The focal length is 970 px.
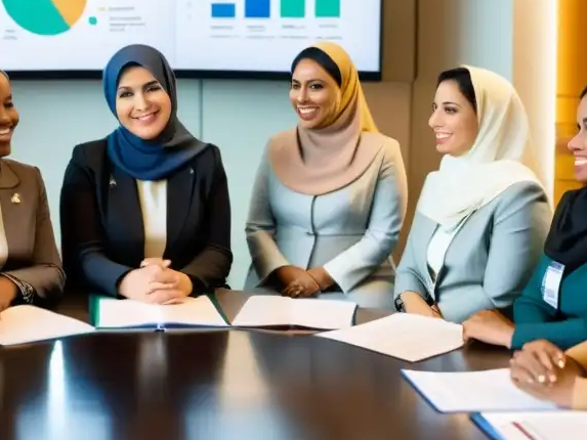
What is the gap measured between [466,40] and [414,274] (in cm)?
192

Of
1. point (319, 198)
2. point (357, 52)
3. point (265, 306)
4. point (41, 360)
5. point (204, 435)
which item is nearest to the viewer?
point (204, 435)

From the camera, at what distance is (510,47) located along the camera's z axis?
4448 millimetres

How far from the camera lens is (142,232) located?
112 inches

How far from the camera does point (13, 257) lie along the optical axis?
8.37ft

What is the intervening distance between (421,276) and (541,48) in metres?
2.28

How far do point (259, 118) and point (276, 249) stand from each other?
1.46 m

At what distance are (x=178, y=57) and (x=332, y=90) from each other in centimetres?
136

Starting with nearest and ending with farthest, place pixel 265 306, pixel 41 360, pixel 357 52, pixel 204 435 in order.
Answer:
pixel 204 435 → pixel 41 360 → pixel 265 306 → pixel 357 52

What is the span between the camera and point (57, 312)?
2.41m

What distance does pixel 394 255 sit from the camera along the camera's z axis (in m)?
4.78

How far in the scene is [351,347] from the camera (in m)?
2.13

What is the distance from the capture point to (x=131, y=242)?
2.81 m

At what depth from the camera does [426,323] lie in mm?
2326

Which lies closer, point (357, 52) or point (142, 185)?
point (142, 185)

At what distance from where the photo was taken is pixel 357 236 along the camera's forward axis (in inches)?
129

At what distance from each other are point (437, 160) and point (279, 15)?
3.33 feet

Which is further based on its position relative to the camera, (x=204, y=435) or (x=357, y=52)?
(x=357, y=52)

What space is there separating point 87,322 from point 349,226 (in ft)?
3.99

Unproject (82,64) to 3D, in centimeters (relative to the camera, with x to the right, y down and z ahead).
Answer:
(-96, -70, 434)

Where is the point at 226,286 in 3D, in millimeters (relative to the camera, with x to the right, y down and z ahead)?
(-198, 195, 2894)

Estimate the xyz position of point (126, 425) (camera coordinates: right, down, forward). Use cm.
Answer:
(-28, 34, 162)

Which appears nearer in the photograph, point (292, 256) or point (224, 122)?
point (292, 256)
